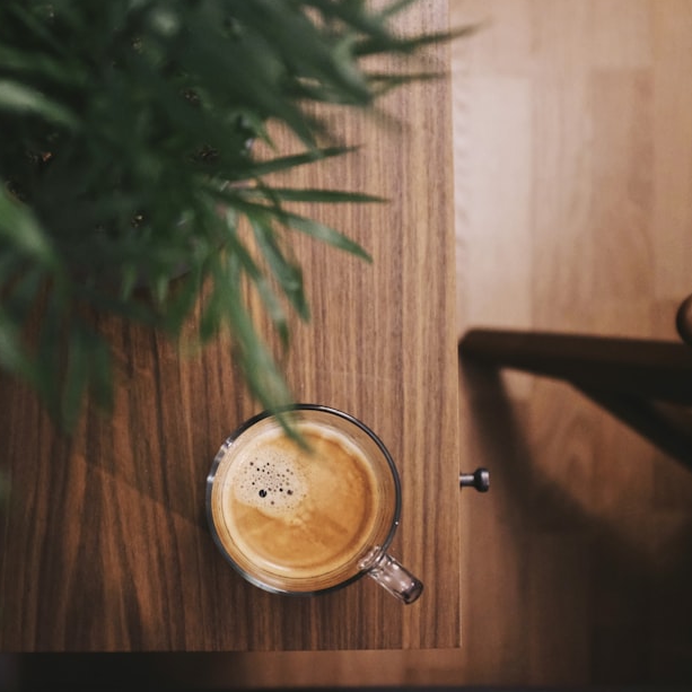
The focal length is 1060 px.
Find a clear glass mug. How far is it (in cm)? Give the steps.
Pixel: (308, 504)
Endpoints: (220, 447), (421, 583)
Span in pixels = √((421 - 220)² + (583 - 447)²) = 243 px
Real span ≈ 10.4 cm
Distance = focal length · real span / span in pixels = 1060 · 10.4 / 243 = 45.4 cm
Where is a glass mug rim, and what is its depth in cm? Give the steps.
Pixel: (371, 549)
Endpoints: (207, 506), (401, 485)
Span in pixels = √((401 - 207)² + (506 - 485)²) = 195 px
Real span ≈ 8.3 cm
Distance = focal length · real span / span in pixels = 1060 · 8.3 / 195 = 45.1 cm
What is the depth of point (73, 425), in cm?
47.6
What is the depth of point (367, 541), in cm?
45.2
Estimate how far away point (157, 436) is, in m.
0.475
